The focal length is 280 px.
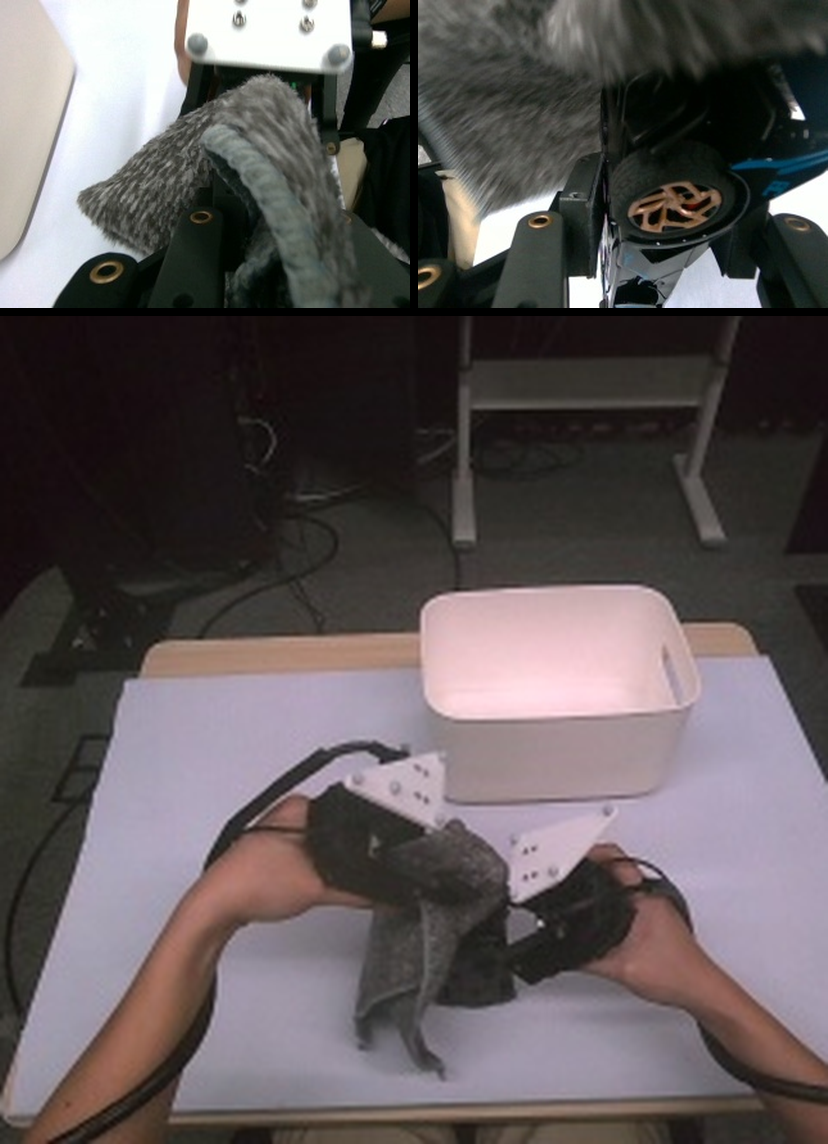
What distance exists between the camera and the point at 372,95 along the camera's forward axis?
0.46 m

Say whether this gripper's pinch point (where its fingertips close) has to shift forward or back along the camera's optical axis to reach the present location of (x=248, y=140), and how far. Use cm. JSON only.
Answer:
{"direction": "back", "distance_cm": 4.4}

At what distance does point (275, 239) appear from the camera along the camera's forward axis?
0.06 m

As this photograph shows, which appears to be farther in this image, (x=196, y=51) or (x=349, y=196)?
(x=349, y=196)

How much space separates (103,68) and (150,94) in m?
0.07

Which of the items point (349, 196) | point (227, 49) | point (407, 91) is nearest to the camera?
point (227, 49)

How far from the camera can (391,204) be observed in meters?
0.31

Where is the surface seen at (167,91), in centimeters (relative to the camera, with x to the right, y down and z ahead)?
(-4.3, -7.2, 32.7)

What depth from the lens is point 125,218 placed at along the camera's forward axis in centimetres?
11.9

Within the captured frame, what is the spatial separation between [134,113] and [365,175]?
12.22 inches

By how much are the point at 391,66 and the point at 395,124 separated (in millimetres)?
91

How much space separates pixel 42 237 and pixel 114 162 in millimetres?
91

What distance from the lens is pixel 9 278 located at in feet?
0.82

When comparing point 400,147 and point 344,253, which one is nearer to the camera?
point 344,253

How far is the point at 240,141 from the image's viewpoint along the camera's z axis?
6.9cm

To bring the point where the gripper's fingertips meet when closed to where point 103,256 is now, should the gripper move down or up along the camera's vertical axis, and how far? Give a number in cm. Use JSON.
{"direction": "down", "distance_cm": 1.7}

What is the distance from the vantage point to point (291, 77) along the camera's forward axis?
5.22 inches

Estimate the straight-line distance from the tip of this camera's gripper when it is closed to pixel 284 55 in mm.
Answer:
53

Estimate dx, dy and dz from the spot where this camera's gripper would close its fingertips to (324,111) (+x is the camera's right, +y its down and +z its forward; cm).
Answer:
(4.3, -3.0, 2.7)

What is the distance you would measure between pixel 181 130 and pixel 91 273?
6.1 centimetres

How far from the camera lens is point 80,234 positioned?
0.26 m

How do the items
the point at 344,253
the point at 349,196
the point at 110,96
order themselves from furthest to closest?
1. the point at 349,196
2. the point at 110,96
3. the point at 344,253

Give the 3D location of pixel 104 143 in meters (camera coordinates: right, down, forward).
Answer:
(-0.105, -0.012, 0.302)

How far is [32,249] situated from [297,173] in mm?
273

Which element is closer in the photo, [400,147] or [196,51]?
[196,51]

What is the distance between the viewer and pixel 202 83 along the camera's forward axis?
0.488ft

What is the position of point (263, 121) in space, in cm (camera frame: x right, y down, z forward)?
(1.5, -0.8, 7.0)
